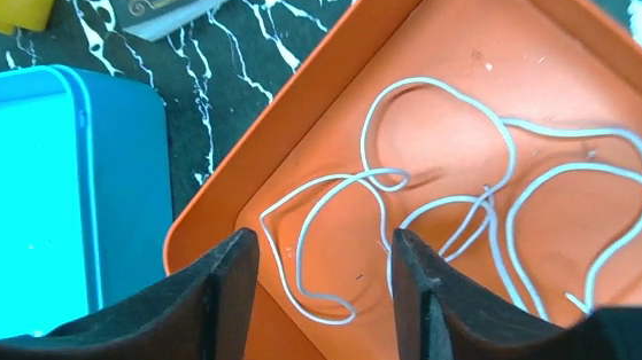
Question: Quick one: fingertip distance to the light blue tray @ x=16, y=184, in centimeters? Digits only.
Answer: 26.1

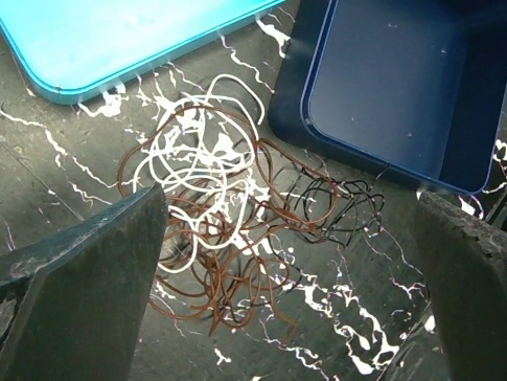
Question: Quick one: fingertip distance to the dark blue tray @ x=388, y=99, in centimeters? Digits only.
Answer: 27.3

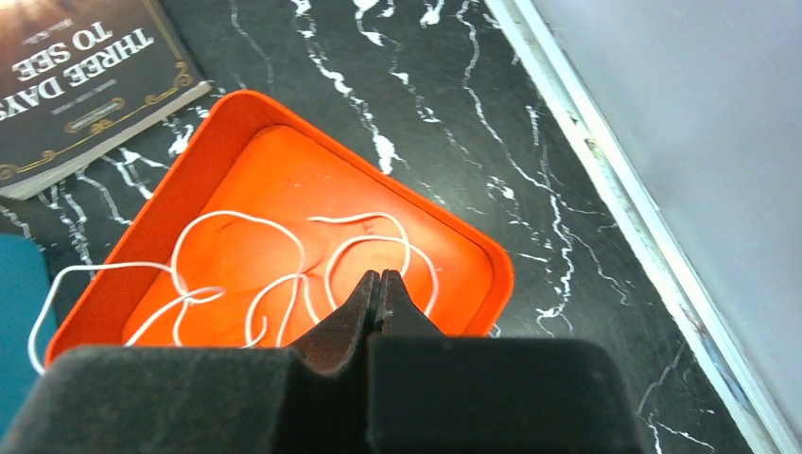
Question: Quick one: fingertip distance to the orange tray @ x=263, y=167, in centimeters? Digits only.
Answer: 15.6

